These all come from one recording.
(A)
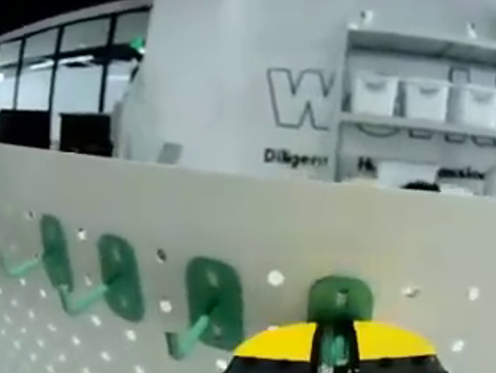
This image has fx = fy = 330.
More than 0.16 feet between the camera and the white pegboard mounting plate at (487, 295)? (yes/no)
yes
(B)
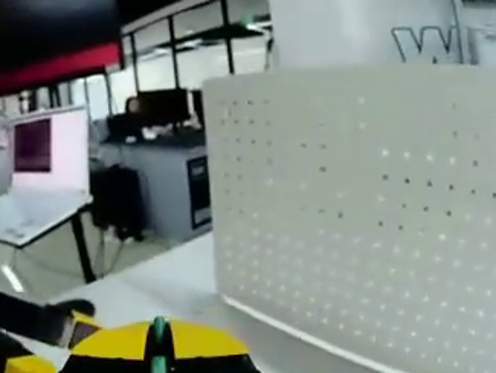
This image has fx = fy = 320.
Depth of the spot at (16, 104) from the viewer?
11.1 feet
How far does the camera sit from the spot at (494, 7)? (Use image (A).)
6.2 feet
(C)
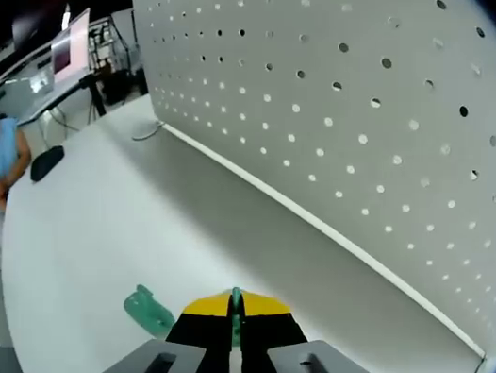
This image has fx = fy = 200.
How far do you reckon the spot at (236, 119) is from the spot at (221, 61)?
0.2 feet
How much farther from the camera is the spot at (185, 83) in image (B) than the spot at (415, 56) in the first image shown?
7.9 feet
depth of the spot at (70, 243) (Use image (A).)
0.5 feet
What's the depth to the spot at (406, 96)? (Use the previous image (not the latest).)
1.0 feet
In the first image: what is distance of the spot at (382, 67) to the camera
7.3 feet
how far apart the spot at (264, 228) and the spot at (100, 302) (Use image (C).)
0.6 feet
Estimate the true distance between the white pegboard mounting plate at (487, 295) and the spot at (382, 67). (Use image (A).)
8.1 feet
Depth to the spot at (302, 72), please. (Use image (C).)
0.4 feet
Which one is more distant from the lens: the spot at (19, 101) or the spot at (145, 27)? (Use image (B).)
the spot at (145, 27)
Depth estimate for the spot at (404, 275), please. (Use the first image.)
0.4 feet
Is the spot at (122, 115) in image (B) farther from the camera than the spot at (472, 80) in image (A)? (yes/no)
yes
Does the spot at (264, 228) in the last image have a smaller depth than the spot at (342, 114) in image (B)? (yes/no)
yes
